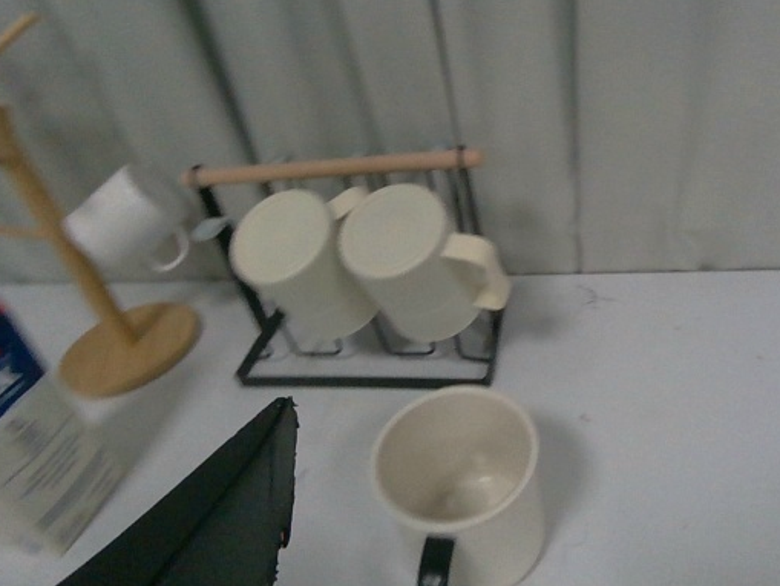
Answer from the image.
The small white mug at 281,252 sits 341 millimetres from the gripper's fingertips.
To be level with the cup at 431,278, the gripper must still advance 267 millimetres.
Horizontally, the cup at 431,278 is offset from the gripper to the left.
